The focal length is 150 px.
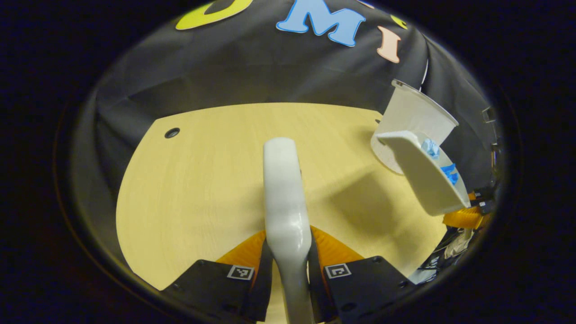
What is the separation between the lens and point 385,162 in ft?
1.237

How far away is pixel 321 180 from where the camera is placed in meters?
0.324

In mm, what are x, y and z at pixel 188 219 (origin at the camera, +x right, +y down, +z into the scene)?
(-198, 126, 213)

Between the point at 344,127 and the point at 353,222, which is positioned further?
the point at 344,127

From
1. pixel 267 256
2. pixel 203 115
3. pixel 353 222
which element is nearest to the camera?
pixel 267 256

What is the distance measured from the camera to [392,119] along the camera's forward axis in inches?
13.55

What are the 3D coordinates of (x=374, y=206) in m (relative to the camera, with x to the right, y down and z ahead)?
(0.210, 0.118, 0.286)

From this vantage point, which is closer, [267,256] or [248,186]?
[267,256]

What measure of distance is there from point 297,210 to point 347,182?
251 millimetres

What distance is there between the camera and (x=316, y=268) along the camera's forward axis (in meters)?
0.071

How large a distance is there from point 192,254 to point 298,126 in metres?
0.496

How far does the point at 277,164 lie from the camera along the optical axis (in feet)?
0.455

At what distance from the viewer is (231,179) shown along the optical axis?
0.966 ft

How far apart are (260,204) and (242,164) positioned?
12.2 cm

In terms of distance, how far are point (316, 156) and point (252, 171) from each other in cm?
17.4

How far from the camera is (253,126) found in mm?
437

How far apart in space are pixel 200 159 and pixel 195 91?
337 mm

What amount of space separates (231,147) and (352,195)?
13.19 inches

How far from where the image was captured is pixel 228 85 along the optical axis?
43.7cm

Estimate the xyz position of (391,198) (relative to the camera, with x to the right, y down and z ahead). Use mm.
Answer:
(282, 107, 302)

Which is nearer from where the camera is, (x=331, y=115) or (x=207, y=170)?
(x=207, y=170)

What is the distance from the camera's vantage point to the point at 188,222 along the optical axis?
208mm

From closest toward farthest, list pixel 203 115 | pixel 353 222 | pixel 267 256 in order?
pixel 267 256 < pixel 353 222 < pixel 203 115
